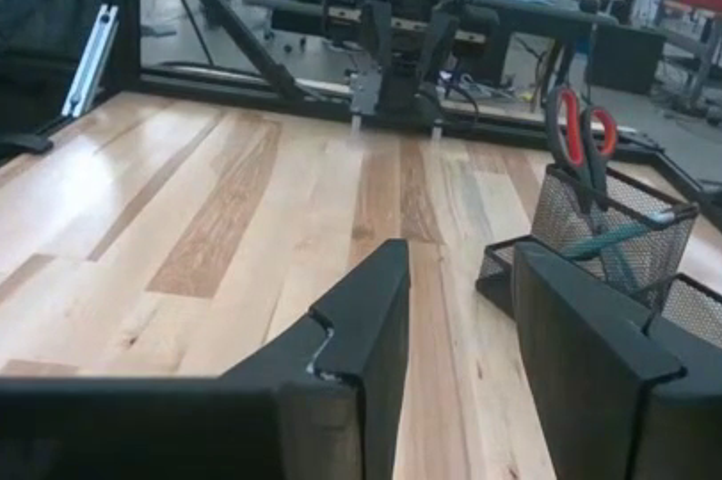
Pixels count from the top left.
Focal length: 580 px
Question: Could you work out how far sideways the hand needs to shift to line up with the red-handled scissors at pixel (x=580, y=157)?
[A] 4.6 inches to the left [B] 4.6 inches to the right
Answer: B

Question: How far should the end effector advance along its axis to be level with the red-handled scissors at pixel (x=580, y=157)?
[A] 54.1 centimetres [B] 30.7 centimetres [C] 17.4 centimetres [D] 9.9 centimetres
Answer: B

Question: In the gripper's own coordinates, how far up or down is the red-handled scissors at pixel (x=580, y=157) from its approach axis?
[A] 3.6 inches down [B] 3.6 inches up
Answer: A

